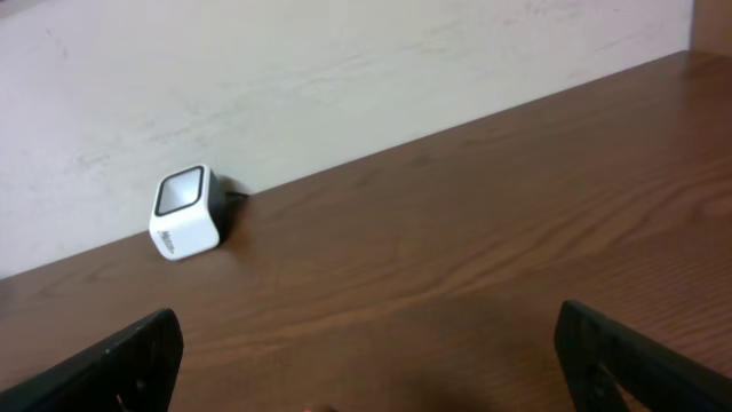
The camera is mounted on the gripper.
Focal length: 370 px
Q: Say which is nearer to the lens: point column 309, row 74 or point column 244, row 304.
A: point column 244, row 304
Q: distance from camera to point column 235, row 245 in mm? Leave out the unit.
A: 496
Q: Okay, point column 288, row 159 versus point column 169, row 222: which one's closer to the camera?
A: point column 169, row 222
Q: Along the viewing direction, how far away is point column 296, row 81 in mm? Leave out the unit.
A: 528
Q: the depth at point column 710, row 68 in mm? Leave out the unit.
A: 477
